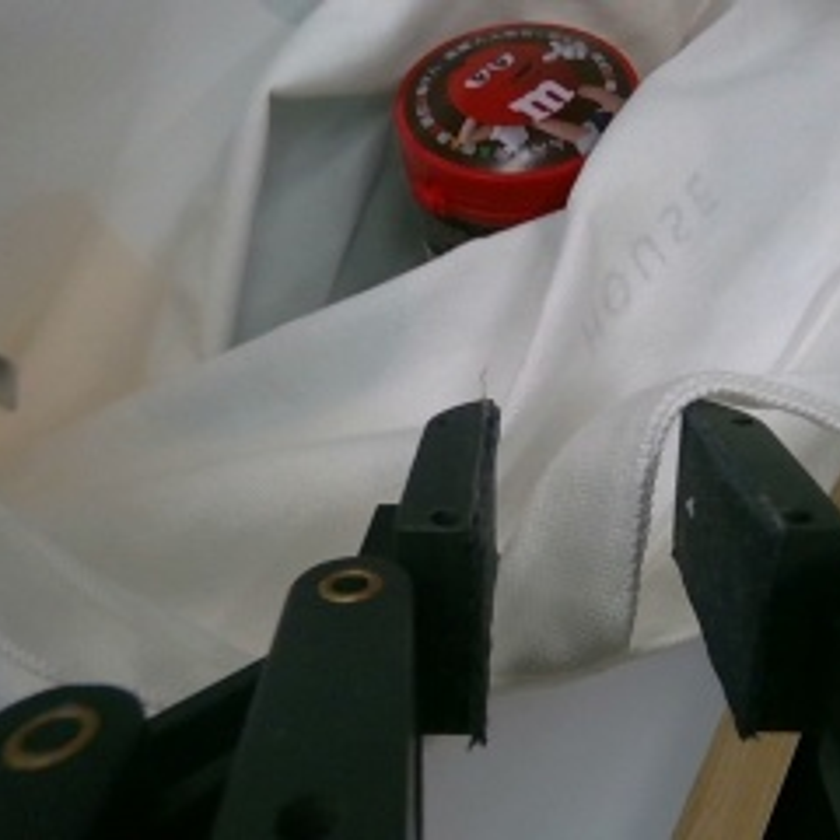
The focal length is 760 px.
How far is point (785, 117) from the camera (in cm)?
16.8
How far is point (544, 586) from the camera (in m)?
0.108
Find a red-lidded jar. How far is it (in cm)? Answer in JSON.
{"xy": [512, 96], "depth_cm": 19.3}
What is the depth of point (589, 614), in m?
0.104
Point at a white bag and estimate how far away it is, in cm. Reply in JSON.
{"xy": [173, 236], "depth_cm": 21.1}
